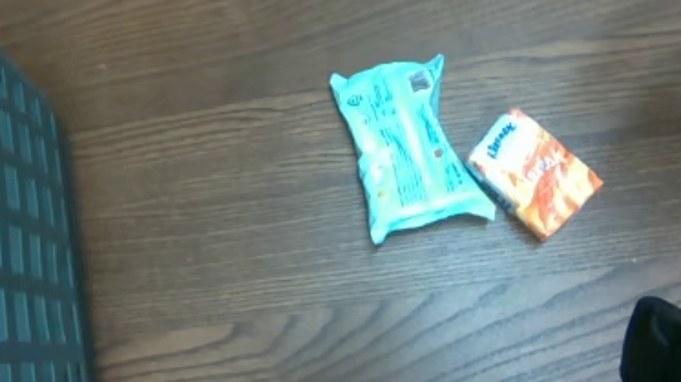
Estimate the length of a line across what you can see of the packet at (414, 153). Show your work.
Physical size: about 11.6 cm
Edge pixels: (391, 65), (432, 220)
Apparent size = sqrt((432 - 391)^2 + (220 - 65)^2) = 160 px
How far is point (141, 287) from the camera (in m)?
0.426
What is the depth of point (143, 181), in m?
0.453
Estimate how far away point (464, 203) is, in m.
0.383
